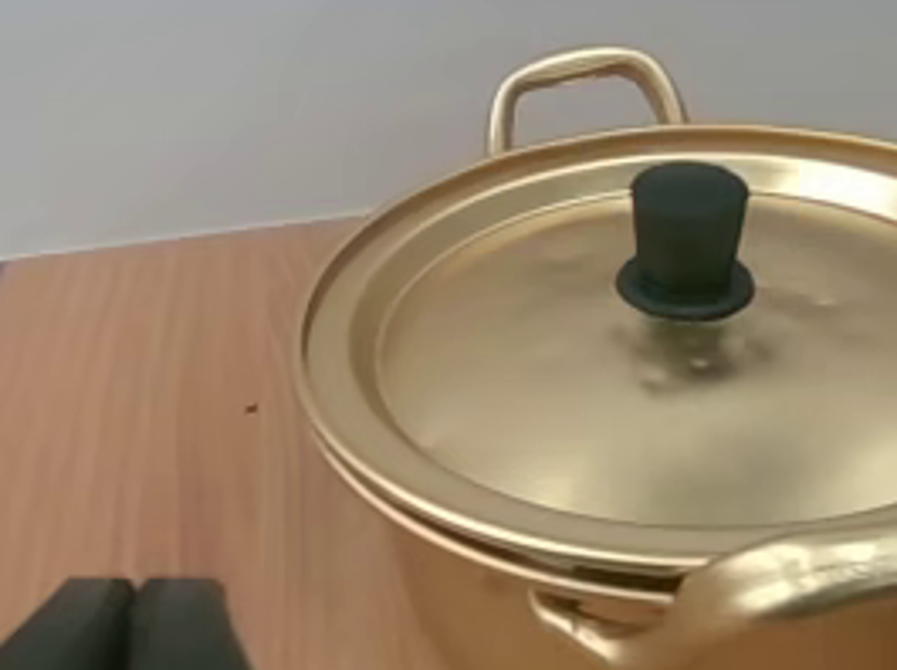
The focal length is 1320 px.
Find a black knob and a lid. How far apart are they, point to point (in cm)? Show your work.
Black knob: at (682, 272), depth ≈ 26.4 cm
Lid: at (651, 350), depth ≈ 25.9 cm
Gap in the image plane ≈ 1.7 cm
Depth gap = 26.4 − 25.9 = 0.5 cm
Straight-line distance = √(gap in the image plane² + depth gap²) = √(1.7² + 0.5²) = 1.8 cm
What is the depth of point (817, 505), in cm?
22.3
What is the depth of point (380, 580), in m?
0.327
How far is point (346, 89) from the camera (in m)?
0.471
